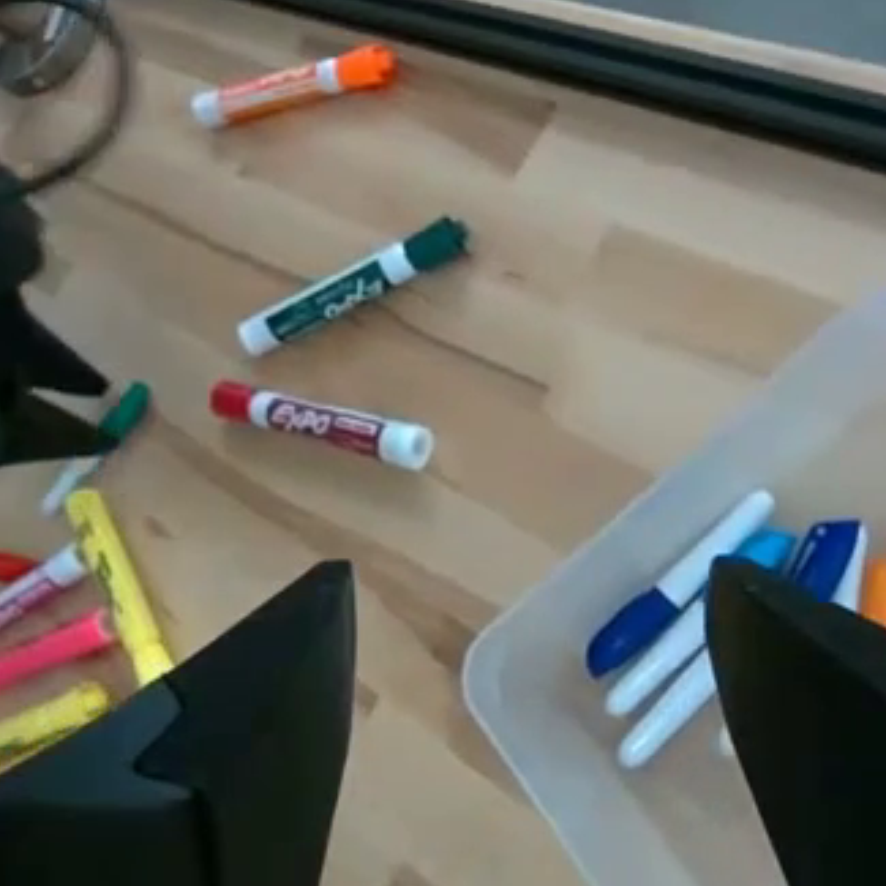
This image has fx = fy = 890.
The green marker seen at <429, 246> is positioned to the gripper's left.
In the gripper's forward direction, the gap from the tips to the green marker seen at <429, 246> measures 305 millimeters.
